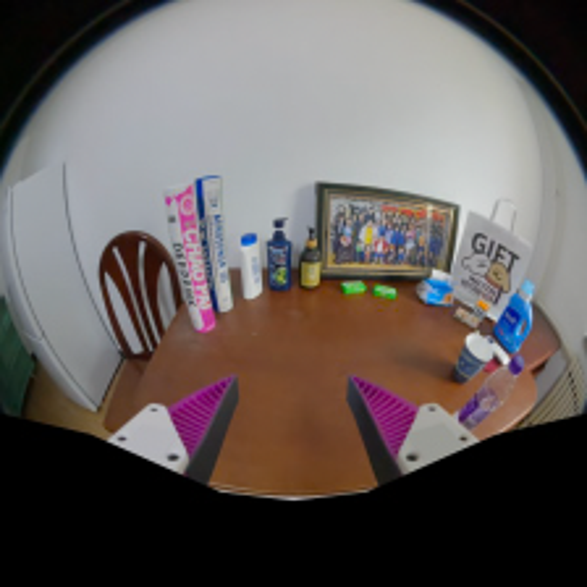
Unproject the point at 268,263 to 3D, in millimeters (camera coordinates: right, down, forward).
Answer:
(-84, -92, 723)

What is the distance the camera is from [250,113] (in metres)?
0.578

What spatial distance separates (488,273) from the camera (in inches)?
23.73

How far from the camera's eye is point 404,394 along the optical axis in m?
0.430

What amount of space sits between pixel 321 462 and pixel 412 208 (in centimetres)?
84.6

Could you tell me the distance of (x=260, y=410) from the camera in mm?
406

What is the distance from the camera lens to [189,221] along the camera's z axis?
1.420 ft

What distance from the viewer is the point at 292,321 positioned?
0.640 metres

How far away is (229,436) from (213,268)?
1.355 feet

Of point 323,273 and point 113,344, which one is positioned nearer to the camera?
point 323,273

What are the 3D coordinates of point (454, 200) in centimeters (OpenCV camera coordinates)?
(69.5, -39.9, 75.1)

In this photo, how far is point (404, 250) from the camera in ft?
2.625

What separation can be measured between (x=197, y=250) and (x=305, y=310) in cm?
35.5

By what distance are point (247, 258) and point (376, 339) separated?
426 mm

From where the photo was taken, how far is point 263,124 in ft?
1.983

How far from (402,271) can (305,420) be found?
2.240 ft

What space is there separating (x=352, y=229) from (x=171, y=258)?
65.5cm

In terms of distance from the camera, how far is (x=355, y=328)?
2.023 ft

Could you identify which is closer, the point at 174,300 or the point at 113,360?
the point at 174,300

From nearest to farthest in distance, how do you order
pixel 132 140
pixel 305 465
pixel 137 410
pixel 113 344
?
pixel 305 465
pixel 137 410
pixel 132 140
pixel 113 344

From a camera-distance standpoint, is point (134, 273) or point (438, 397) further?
point (134, 273)

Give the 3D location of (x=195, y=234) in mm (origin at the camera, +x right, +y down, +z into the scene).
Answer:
(-217, -126, 456)

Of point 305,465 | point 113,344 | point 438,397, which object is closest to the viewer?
point 305,465
